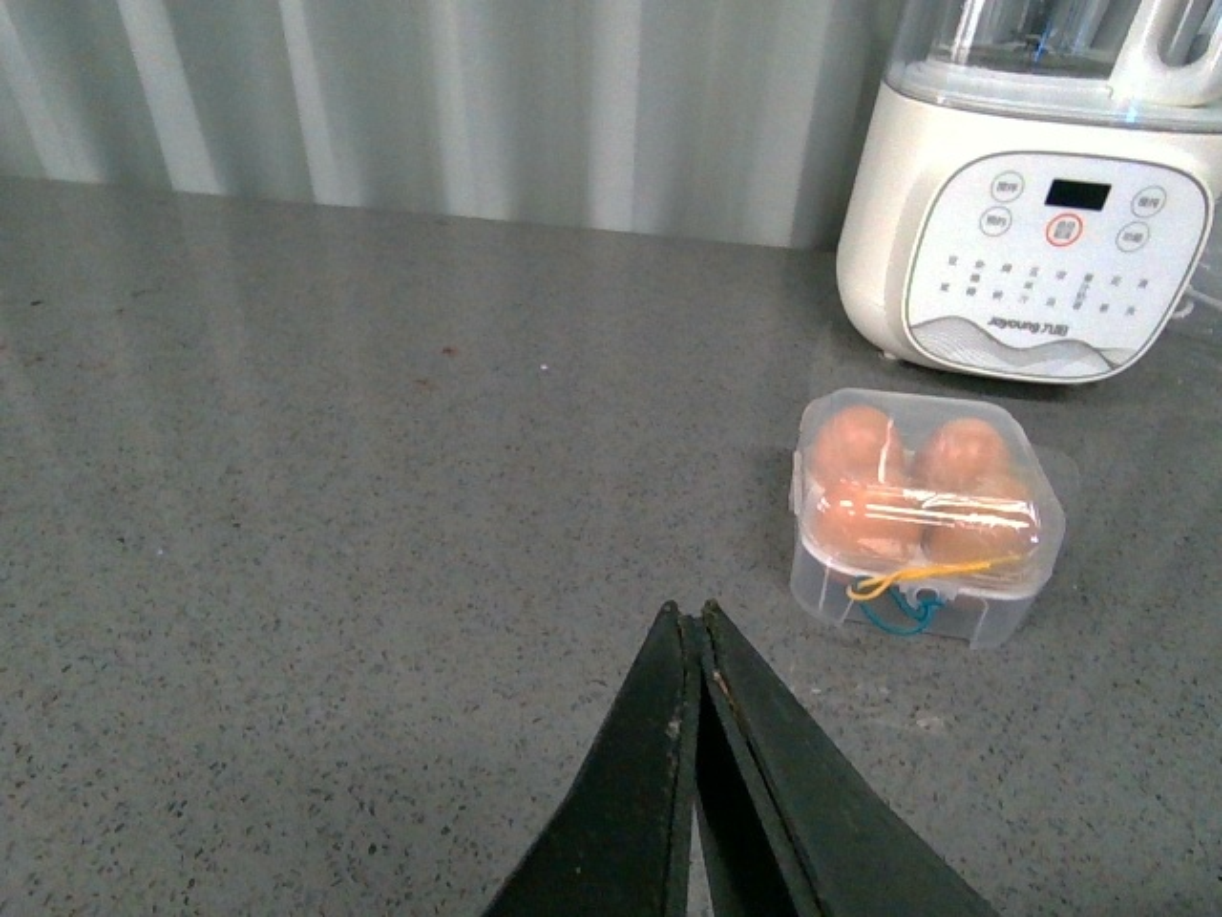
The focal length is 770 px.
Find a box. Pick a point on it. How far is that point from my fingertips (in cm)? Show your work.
Where the fingertips would meet: pixel (676, 631), depth: about 10.2 cm
Box: pixel (927, 507), depth: about 29.5 cm
Ahead = object depth - fingertip depth = 29.5 - 10.2 = 19.3 cm
Right of the fingertips: about 11.4 cm
Down from the fingertips: about -0.7 cm
Straight-line distance = sqrt(ahead^2 + right^2 + down^2) = sqrt(19.3^2 + 11.4^2 + (-0.7)^2) = 22.4 cm
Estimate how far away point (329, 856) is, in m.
0.230
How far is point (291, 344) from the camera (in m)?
0.511
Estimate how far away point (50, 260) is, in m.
0.616
